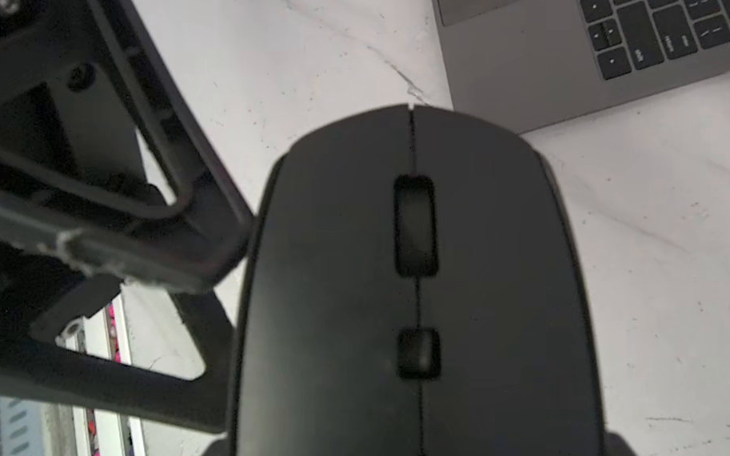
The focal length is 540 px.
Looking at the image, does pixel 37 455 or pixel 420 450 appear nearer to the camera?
pixel 420 450

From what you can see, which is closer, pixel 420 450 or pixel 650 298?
pixel 420 450

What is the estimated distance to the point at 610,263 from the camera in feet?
0.988

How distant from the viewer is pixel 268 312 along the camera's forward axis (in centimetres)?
8.7

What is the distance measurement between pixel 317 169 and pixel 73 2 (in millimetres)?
66

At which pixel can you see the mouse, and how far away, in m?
(420, 291), 0.085 m

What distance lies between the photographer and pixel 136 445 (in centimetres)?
41.4

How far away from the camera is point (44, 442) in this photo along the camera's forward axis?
0.447m

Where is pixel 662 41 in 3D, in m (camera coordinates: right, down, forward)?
(0.179, -0.104, 0.299)

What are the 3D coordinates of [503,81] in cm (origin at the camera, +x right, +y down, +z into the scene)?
(9.0, -9.0, 33.5)

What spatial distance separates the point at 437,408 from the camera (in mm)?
81

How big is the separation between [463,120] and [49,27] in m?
0.087

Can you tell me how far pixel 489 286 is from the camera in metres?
0.085

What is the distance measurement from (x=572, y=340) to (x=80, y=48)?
4.45 inches

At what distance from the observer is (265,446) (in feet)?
0.269

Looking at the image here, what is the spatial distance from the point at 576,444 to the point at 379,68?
1.099 ft

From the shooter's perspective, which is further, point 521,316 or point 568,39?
point 568,39

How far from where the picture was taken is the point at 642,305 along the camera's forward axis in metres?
0.292
